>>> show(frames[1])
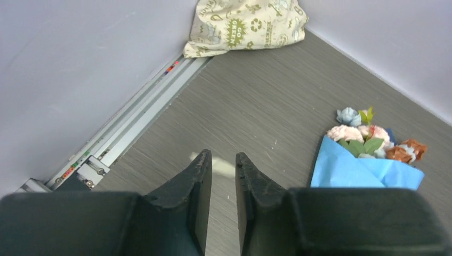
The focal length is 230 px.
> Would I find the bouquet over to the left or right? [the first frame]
right
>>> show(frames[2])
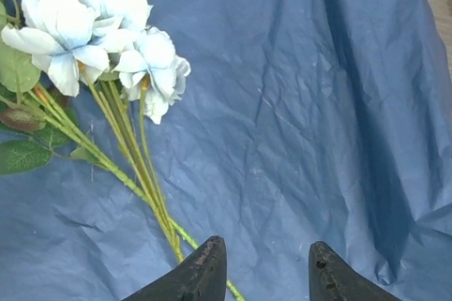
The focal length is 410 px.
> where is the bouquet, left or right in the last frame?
left
